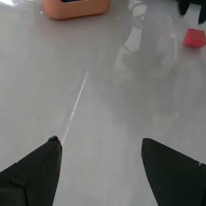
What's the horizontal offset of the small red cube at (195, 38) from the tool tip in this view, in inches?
right 7.6 inches
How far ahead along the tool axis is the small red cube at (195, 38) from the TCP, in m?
0.289 metres
